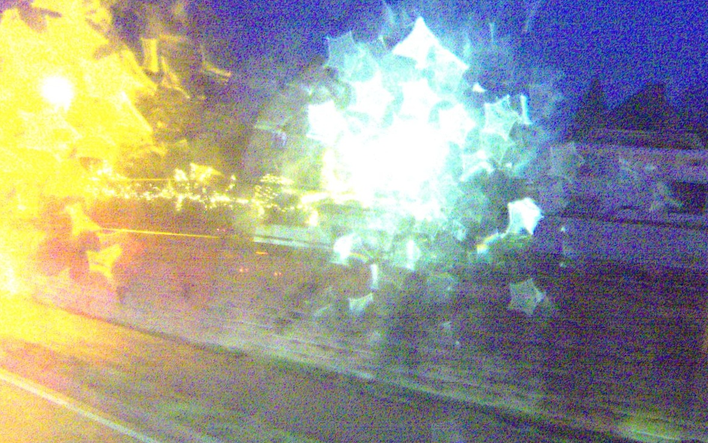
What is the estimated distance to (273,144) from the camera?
36.1 m

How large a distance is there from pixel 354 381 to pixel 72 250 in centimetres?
788

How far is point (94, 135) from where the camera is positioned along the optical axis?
39.0 metres

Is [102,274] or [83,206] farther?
[83,206]

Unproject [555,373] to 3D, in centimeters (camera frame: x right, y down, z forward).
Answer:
(292, 211, 813)

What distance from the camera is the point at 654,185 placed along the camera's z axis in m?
10.2

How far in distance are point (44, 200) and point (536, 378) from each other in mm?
12404

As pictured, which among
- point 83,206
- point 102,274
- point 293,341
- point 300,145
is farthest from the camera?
point 300,145

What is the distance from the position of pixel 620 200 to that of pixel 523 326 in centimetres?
356

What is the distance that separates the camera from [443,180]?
9.52m

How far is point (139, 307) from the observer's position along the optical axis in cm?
1167

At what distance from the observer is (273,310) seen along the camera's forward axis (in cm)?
991

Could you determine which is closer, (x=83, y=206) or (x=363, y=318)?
(x=363, y=318)

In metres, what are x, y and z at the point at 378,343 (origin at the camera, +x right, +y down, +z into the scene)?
(0.39, 1.83, 9.16)

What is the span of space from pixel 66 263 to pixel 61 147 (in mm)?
3560

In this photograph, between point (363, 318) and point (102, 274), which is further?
point (102, 274)

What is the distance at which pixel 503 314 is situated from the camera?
8.60 m

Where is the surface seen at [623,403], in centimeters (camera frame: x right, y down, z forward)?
(378, 245, 771)

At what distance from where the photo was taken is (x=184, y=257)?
11.0 metres

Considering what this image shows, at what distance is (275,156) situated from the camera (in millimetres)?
36054

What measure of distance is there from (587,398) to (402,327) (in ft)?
9.70

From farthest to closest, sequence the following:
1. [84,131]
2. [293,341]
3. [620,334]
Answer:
[84,131]
[293,341]
[620,334]

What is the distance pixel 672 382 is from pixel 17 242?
48.2 ft
